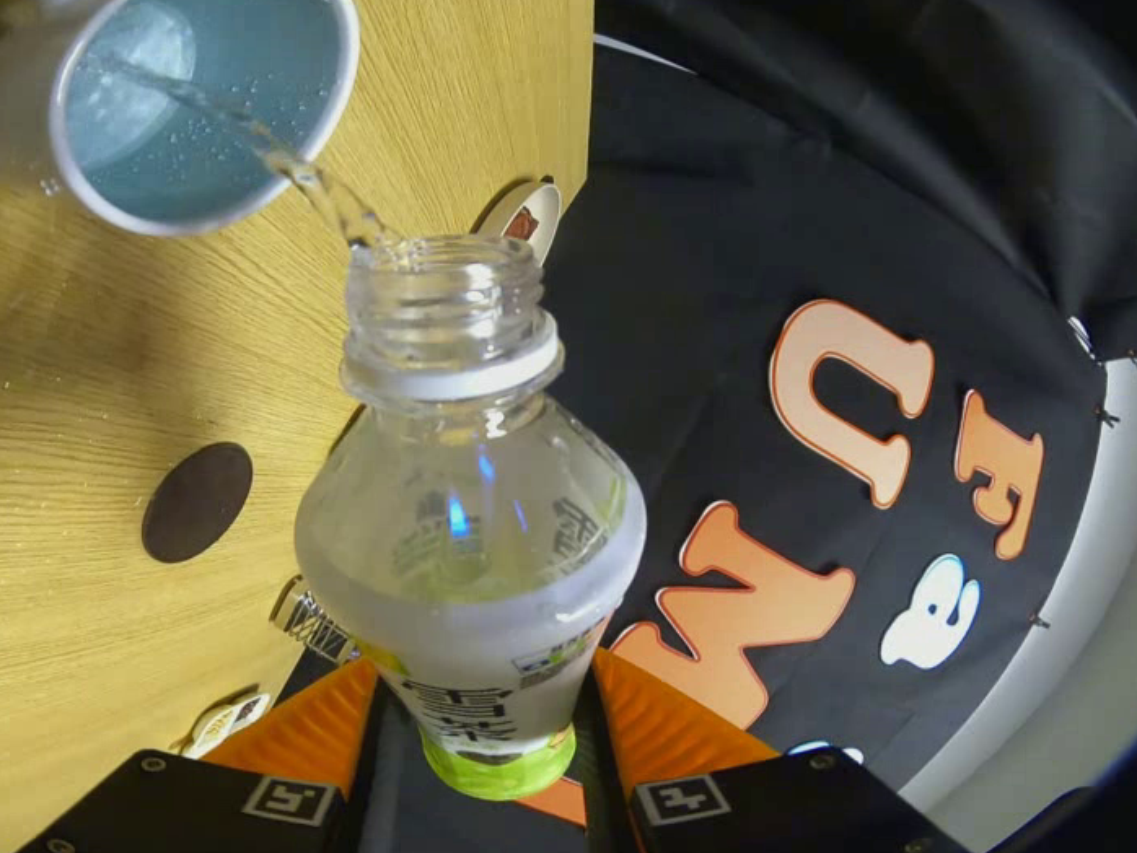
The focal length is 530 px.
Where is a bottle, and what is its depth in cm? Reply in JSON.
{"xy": [474, 508], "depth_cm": 7.6}
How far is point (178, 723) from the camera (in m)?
0.379
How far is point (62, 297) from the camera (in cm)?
13.9
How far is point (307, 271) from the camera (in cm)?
28.2
